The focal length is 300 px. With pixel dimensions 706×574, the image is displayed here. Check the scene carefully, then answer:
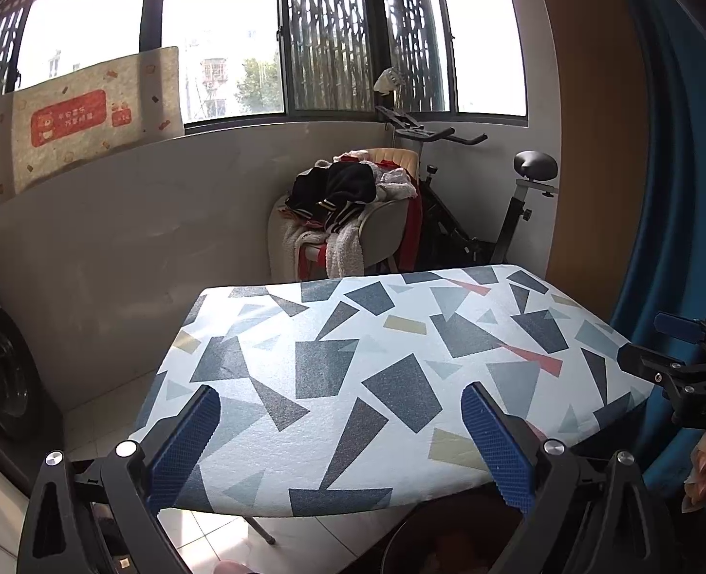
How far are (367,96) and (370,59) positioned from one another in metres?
0.315

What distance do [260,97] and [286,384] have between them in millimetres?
1484

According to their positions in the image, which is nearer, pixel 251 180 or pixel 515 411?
pixel 515 411

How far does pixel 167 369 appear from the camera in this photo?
1.533 feet

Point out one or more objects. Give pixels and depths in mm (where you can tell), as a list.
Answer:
- geometric-patterned cover (365, 367): 481 mm
- exercise bike (510, 208): 1138 mm
- blue curtain (681, 171)

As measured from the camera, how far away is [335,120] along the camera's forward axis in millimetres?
1589

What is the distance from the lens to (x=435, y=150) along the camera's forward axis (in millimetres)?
1563

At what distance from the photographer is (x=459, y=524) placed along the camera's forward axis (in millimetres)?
388

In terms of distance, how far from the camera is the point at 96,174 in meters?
0.774

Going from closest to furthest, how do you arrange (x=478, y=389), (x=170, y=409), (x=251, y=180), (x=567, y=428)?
1. (x=478, y=389)
2. (x=567, y=428)
3. (x=170, y=409)
4. (x=251, y=180)

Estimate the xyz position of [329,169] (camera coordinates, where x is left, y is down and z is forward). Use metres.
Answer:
(0.098, -0.513, 1.234)

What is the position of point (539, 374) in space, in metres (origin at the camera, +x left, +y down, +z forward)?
(-0.318, 0.143, 0.421)

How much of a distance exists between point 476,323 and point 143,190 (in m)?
1.233

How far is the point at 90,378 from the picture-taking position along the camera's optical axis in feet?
3.083

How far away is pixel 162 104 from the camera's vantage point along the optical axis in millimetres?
952

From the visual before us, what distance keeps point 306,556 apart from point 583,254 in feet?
3.759

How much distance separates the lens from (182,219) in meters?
1.097

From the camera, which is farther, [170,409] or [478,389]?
[170,409]
